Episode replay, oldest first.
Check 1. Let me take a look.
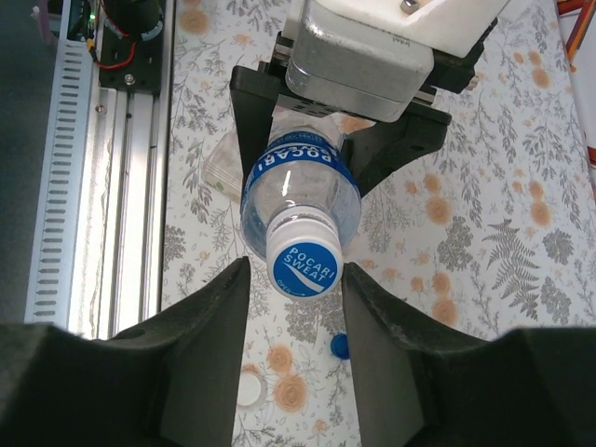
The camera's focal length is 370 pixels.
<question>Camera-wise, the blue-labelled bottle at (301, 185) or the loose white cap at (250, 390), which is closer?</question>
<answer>The blue-labelled bottle</answer>
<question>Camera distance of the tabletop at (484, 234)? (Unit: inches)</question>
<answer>About 21.8 inches</answer>
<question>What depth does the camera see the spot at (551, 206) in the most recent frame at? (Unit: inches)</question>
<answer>About 23.8 inches</answer>
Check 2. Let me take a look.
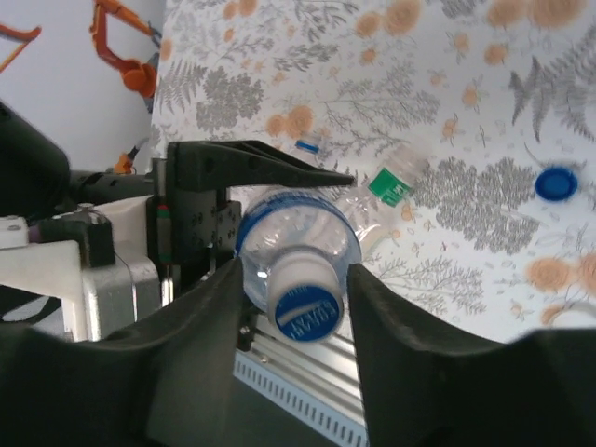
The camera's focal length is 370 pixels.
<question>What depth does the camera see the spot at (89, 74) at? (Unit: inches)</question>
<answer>About 26.4 inches</answer>
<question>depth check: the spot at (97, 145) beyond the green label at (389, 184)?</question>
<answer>Yep</answer>
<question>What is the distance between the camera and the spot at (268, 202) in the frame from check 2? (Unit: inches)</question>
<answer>About 7.5 inches</answer>
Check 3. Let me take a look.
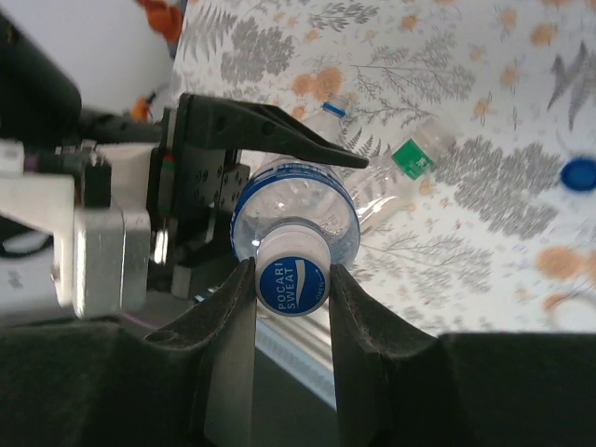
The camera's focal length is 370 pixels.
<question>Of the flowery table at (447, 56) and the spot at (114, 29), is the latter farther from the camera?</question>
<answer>Yep</answer>
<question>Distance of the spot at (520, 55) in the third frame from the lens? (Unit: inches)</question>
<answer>About 13.8 inches</answer>
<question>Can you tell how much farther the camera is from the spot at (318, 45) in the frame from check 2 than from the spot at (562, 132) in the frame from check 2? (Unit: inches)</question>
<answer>About 6.2 inches</answer>
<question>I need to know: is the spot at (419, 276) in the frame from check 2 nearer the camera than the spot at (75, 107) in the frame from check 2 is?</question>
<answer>Yep</answer>
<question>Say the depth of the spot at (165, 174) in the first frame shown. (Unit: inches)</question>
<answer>About 17.6 inches</answer>
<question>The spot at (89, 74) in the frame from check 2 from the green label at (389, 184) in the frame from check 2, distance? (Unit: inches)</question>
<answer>About 24.2 inches</answer>
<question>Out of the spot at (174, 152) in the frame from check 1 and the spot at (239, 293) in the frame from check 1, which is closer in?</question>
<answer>The spot at (239, 293) in the frame from check 1</answer>
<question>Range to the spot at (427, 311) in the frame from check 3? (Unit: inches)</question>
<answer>About 15.7 inches</answer>
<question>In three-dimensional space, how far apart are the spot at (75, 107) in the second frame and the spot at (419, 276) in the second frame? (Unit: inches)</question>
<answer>About 26.0 inches</answer>
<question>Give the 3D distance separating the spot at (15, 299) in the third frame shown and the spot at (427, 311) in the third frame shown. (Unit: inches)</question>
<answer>About 18.6 inches</answer>
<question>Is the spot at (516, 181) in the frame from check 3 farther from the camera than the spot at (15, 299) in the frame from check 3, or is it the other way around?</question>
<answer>The spot at (15, 299) in the frame from check 3</answer>
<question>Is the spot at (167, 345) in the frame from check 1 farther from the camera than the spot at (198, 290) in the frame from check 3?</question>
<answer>Nope</answer>
